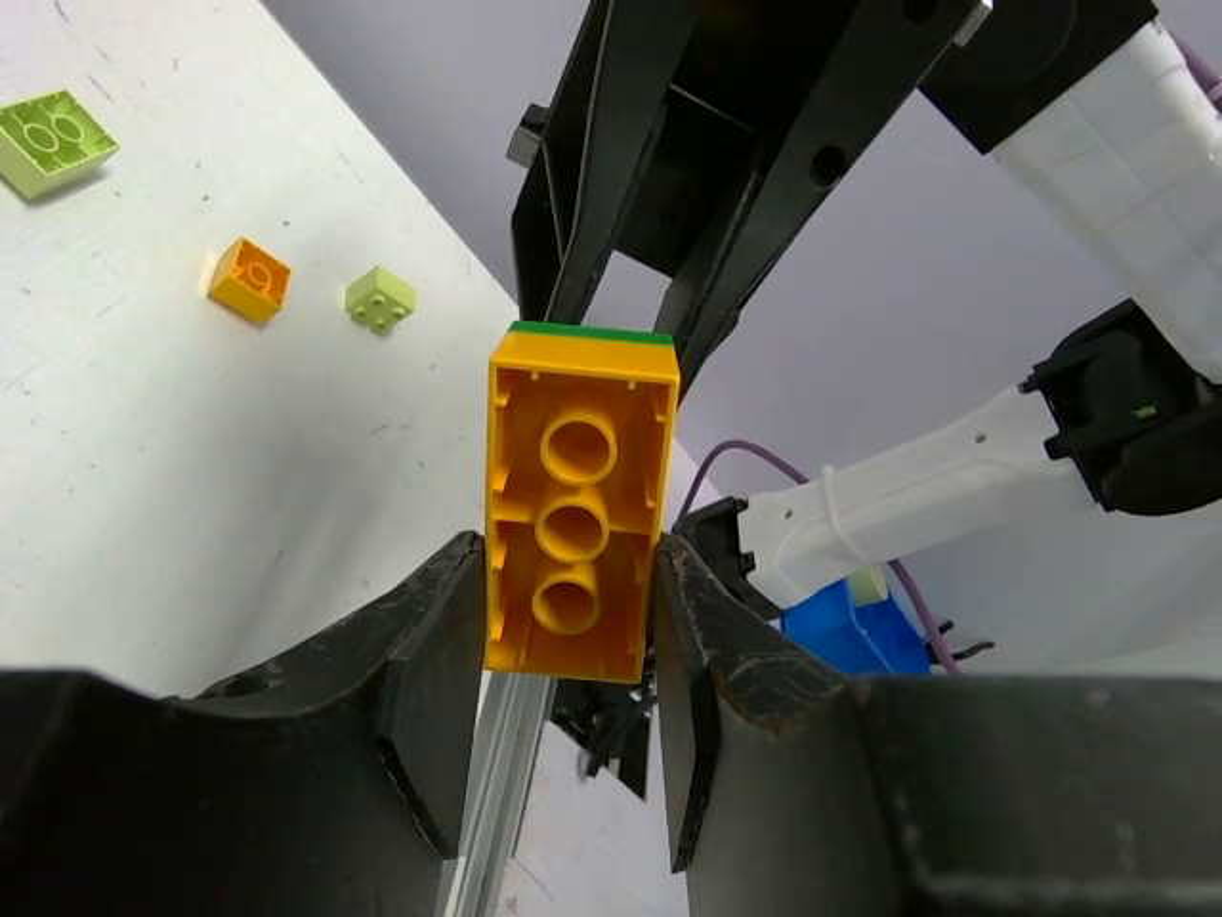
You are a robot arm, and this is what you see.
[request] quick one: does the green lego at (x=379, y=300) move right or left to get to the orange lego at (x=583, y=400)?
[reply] right
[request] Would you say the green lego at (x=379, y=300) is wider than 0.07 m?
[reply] no
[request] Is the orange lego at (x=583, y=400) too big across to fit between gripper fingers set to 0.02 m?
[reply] yes
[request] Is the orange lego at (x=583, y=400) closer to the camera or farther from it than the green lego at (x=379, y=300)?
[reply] closer
